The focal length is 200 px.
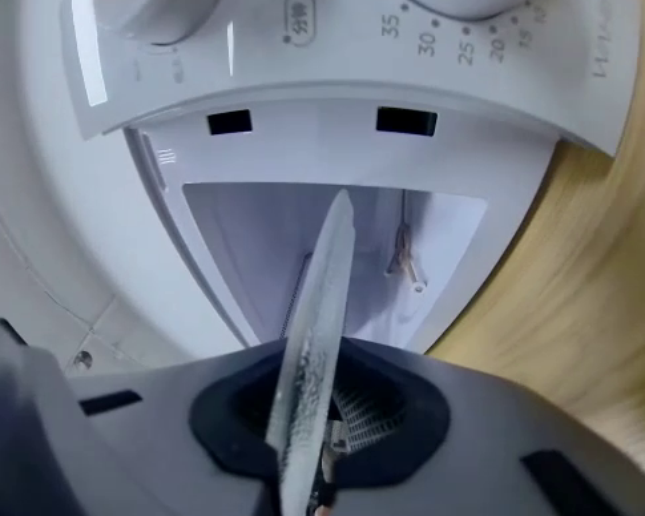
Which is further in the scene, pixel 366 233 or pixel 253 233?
pixel 366 233

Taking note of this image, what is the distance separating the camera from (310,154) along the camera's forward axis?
3.39 inches

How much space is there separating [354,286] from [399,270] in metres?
0.163

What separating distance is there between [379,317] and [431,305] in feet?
0.643

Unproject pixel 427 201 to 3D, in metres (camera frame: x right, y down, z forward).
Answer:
(0.101, -0.054, 0.175)

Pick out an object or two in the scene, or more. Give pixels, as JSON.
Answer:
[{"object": "plate", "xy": [318, 295]}]

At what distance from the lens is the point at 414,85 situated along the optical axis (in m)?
0.058

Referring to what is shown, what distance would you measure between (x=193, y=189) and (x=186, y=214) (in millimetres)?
18

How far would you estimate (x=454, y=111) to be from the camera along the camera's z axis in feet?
0.198

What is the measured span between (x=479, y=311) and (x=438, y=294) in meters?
0.050

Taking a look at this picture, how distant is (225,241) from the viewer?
166 millimetres

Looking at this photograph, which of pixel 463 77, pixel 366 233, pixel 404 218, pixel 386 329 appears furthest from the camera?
pixel 366 233

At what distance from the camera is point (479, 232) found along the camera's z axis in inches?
3.87

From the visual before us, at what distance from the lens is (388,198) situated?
34.1 centimetres

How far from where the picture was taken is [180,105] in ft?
0.235

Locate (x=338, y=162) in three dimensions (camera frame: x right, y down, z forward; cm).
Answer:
(0.7, -4.4, 8.7)

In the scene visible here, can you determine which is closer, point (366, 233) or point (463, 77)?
point (463, 77)

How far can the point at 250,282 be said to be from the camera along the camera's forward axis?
0.224 metres
